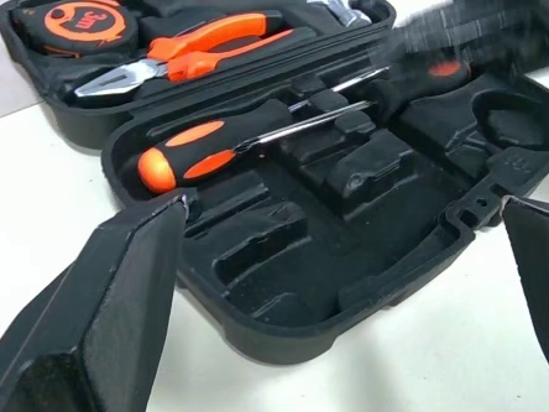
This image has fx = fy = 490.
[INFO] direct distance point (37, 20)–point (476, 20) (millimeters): 224
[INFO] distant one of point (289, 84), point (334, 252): point (289, 84)
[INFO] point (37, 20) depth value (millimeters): 266
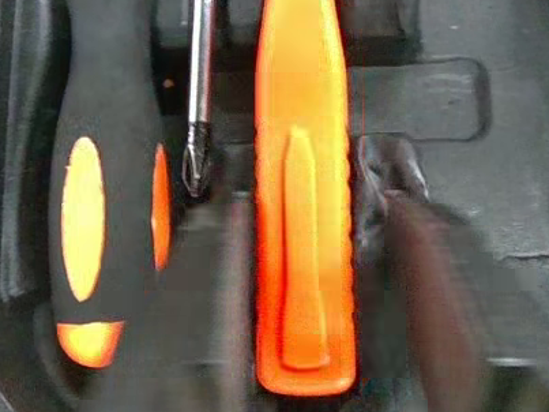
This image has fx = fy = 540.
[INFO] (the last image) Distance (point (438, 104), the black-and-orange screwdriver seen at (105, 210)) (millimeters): 72
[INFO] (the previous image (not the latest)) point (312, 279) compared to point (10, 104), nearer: point (312, 279)
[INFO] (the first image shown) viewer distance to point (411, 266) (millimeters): 185
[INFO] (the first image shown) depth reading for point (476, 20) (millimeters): 201
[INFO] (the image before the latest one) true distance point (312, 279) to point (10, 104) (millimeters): 178
